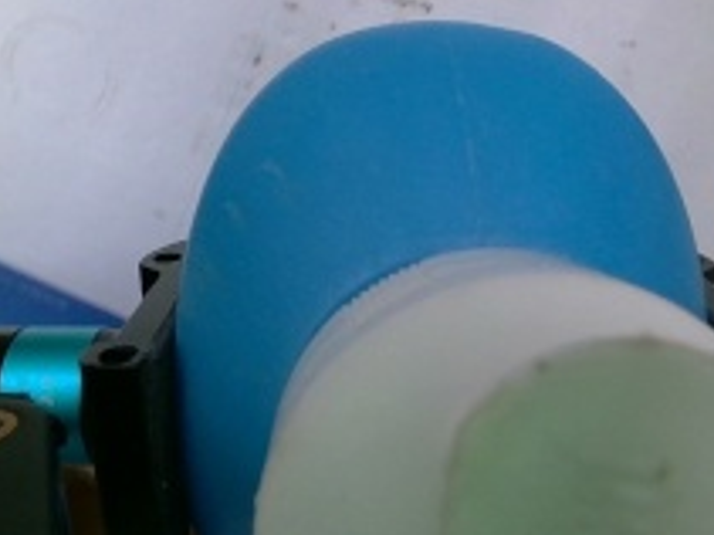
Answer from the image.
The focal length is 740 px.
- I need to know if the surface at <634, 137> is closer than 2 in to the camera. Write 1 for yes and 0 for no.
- 0
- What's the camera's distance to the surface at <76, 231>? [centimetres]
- Its depth is about 38.5 cm.
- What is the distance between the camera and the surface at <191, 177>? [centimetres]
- Depth: 38.3 cm.
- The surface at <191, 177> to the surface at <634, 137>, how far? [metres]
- I'd say 0.318 m.
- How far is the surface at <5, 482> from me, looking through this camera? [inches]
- The surface at <5, 482> sits about 2.6 in away.
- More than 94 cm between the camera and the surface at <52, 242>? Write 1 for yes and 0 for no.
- 0
